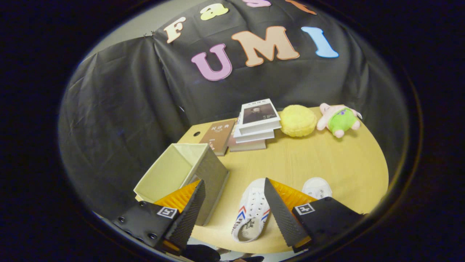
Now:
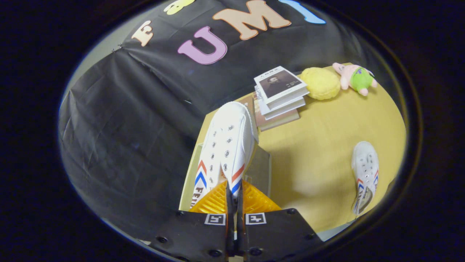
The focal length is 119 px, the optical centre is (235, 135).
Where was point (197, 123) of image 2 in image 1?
[181, 130]
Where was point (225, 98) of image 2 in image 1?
[214, 116]
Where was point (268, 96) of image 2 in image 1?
[243, 122]
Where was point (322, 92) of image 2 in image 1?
[293, 129]
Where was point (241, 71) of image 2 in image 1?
[237, 95]
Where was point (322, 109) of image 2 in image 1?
[290, 145]
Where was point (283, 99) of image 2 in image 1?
[254, 128]
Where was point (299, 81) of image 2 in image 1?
[275, 115]
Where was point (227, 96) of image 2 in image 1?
[217, 115]
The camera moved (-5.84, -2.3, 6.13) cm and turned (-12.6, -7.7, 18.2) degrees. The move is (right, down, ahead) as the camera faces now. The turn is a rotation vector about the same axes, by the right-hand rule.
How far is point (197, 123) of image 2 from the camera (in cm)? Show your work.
In image 1: (181, 130)
Lens distortion: small
Without the rotation = (181, 130) rotated by (12.6, 7.7, -18.2) degrees = (195, 119)
Parallax in y = 119 - 123 = -4 px, too small to triangulate
Estimated depth ≈ 103.3 cm
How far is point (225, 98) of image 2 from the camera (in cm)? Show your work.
In image 1: (214, 116)
Lens distortion: too large to triangulate
Estimated depth ≈ 90.8 cm
